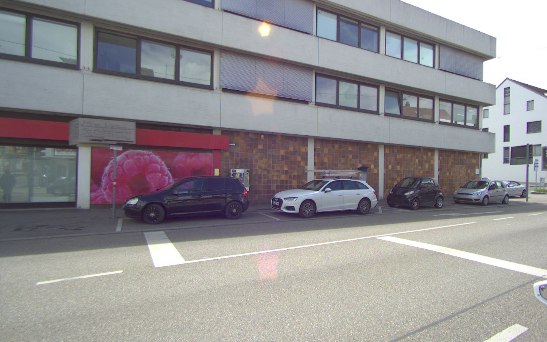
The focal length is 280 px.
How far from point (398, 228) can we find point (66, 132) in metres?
12.1

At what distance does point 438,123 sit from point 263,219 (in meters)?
15.9

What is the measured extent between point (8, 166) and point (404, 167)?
1986 centimetres

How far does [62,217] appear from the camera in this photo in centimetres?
898

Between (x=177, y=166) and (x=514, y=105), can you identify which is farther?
(x=514, y=105)

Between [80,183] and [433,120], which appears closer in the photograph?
[80,183]

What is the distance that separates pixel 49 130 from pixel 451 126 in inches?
908

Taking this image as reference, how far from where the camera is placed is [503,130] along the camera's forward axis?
4361cm

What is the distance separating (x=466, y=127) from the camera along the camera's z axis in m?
20.7

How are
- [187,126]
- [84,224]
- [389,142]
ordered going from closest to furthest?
1. [84,224]
2. [187,126]
3. [389,142]

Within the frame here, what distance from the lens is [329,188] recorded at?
10.9 m

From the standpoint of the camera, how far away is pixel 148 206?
8518mm

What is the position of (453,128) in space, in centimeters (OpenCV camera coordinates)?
(1278, -310, 2008)

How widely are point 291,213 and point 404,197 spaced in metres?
6.35

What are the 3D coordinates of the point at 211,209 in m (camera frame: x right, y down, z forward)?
(-2.13, 1.16, 9.39)

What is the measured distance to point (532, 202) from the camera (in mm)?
16956

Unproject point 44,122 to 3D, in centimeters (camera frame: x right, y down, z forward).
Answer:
(-850, -177, 1029)

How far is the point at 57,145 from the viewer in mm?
10992

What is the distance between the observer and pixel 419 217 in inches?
403

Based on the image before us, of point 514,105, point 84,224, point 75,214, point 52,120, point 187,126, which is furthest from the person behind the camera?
point 514,105

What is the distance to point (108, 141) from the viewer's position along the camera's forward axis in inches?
373

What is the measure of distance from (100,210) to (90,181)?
1424 millimetres

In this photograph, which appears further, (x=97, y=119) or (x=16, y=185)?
(x=97, y=119)
